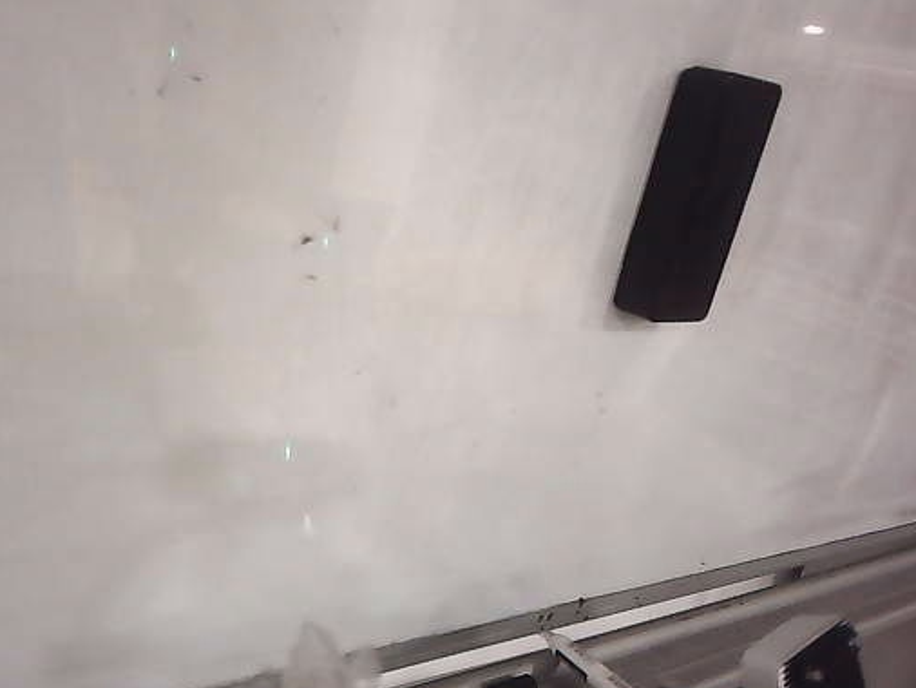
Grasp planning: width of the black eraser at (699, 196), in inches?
Around 2.1 in
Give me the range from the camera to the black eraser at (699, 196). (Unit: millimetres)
Around 411 mm
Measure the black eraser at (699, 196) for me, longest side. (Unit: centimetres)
Around 12.3 cm
